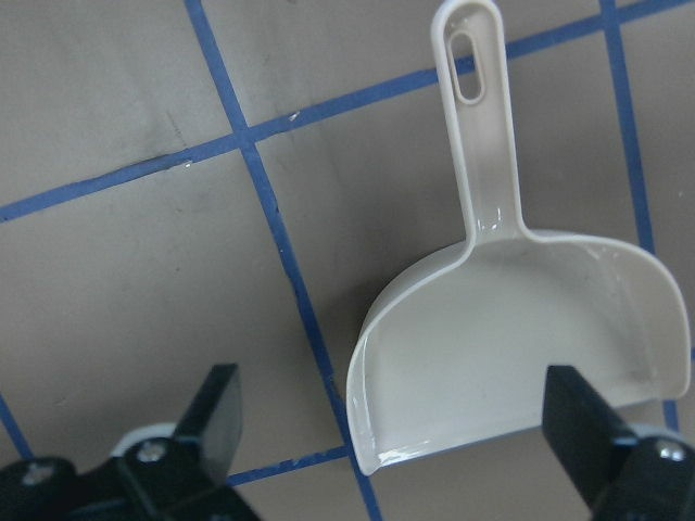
How far is the point at (558, 153) from where the picture was taken? A rough figure will do.
The estimated depth of the point at (558, 153) from the camera is 33 centimeters.
Give the depth of the point at (59, 402) relative to the camera. A rough figure will do.
From the viewpoint of this photo, the point at (59, 402) is 36 centimeters away.
What distance is the point at (479, 202) from the camera at? A rough figure will do.
The distance between the lens and the point at (479, 202) is 33 centimeters.
At what distance from the camera does the point at (573, 341) appear? A rough figure will do.
The distance from the camera to the point at (573, 341) is 36 centimeters.
what's the real distance the point at (558, 153) to the point at (59, 402)
A rough figure will do.
The 3D distance between the point at (558, 153) and the point at (59, 402) comes to 39 centimeters.
What's the range from the camera to the point at (656, 210)? A rough figure will do.
From where the picture was taken, the point at (656, 210) is about 34 centimeters away.
Looking at this photo, what's the depth of the point at (98, 375)? A rough figure will do.
The distance between the lens and the point at (98, 375) is 36 centimeters.
How far is the point at (477, 294) from where the picture was taken? A rough figure will do.
The distance between the lens and the point at (477, 294) is 35 centimeters.
